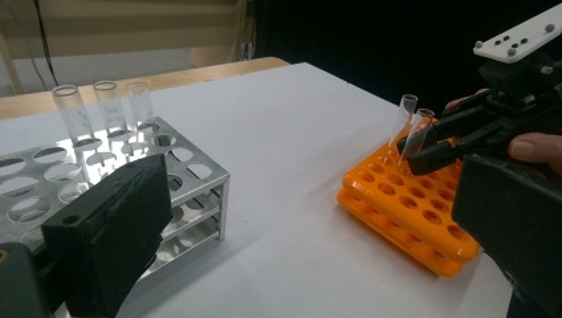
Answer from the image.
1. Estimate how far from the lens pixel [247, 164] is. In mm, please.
345 mm
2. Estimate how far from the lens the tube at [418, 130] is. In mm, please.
273 mm
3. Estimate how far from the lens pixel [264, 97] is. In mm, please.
503 mm
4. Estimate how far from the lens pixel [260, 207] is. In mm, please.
294 mm
